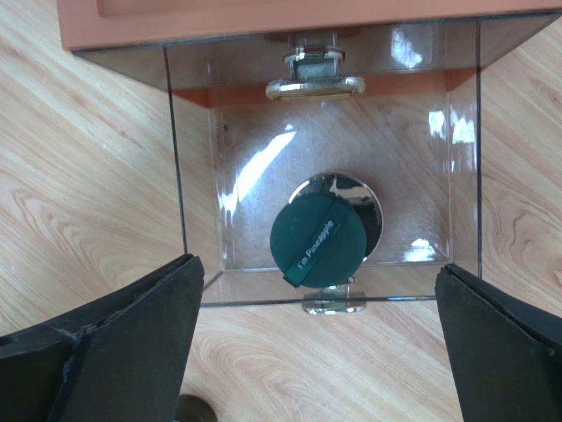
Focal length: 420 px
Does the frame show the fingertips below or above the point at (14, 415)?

above

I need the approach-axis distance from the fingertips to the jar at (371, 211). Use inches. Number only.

2.7

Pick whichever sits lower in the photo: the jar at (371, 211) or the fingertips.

the fingertips

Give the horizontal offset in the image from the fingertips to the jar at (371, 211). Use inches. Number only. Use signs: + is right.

+1.1

